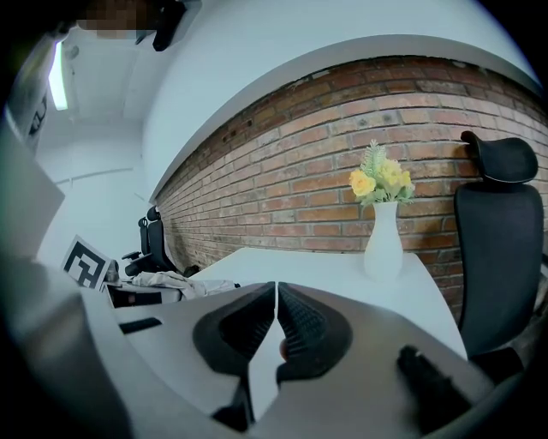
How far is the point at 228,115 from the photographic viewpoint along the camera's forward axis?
0.496 m

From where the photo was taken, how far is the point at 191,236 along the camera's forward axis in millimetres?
1188

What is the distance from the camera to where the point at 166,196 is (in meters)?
1.446

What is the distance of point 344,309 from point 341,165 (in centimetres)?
44.1

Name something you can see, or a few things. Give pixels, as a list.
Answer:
- black office chair (502, 248)

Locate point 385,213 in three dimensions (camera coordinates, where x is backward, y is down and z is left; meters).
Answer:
(-0.243, -0.012, -0.251)

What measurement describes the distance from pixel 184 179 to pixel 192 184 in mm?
172

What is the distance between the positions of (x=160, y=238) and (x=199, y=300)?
1.642 metres

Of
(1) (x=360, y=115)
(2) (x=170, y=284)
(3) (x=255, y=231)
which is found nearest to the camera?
(2) (x=170, y=284)

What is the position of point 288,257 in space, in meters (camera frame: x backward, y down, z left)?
(-0.527, 0.161, -0.052)

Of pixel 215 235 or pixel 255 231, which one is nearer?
pixel 255 231

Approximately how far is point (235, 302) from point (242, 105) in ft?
2.236

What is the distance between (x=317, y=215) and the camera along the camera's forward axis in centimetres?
47.8

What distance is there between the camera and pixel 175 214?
53.35 inches

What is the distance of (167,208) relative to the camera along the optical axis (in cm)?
152.1

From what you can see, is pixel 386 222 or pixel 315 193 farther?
pixel 315 193

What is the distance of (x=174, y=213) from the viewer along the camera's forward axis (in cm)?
136.9

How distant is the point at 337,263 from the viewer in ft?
1.321
